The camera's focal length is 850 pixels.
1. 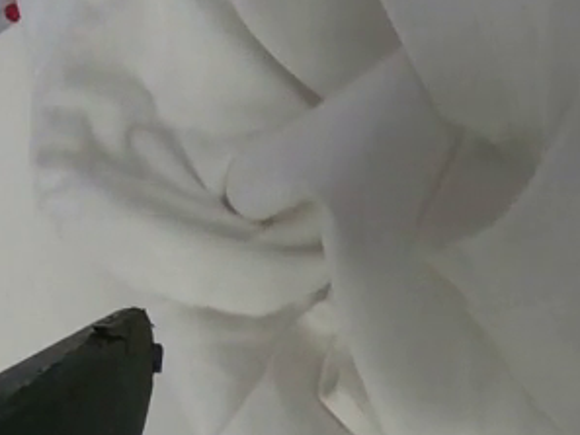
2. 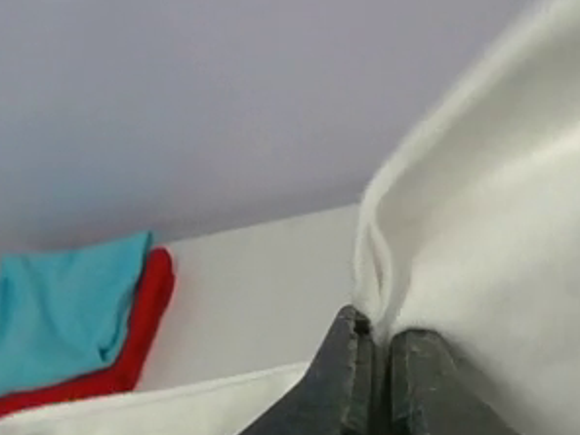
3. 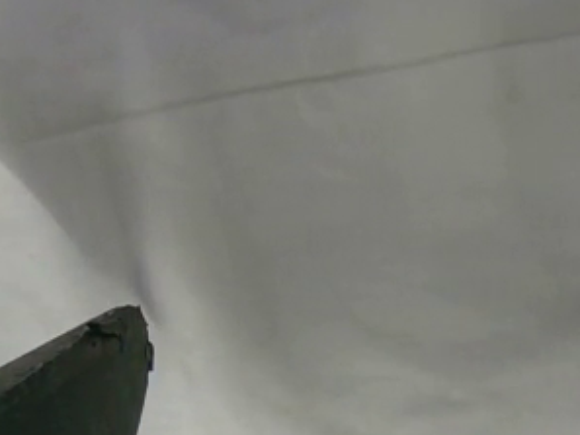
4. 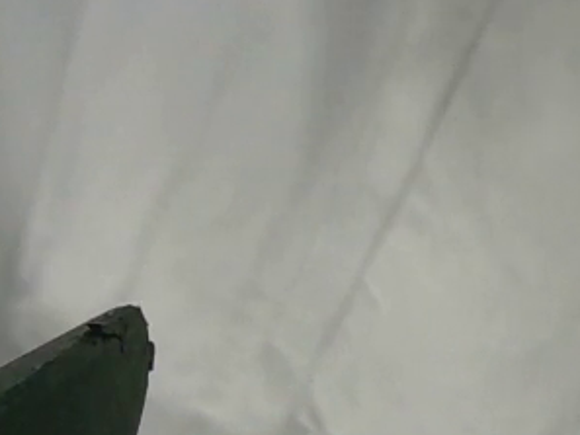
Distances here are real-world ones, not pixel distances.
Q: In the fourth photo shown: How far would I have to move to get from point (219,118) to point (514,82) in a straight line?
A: about 10.1 cm
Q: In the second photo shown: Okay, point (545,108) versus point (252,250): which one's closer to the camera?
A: point (545,108)
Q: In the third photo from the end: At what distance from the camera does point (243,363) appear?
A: about 80.9 cm
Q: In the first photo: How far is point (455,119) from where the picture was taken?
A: about 18.2 cm
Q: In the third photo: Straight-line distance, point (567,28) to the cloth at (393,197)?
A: about 4.4 cm
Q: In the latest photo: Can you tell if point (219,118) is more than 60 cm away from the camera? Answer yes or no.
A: no
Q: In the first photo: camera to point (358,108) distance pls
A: about 19.3 cm
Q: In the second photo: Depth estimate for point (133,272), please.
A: about 92.1 cm
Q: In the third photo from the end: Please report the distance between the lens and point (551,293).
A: about 13.6 cm
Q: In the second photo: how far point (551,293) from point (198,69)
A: about 74.5 cm
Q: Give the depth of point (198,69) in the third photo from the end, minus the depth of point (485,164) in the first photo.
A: 66.6 cm
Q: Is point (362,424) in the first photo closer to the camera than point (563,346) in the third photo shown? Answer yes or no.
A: no
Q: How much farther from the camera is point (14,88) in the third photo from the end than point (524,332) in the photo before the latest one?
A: 75.1 cm
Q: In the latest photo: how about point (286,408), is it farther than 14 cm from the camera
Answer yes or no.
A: yes
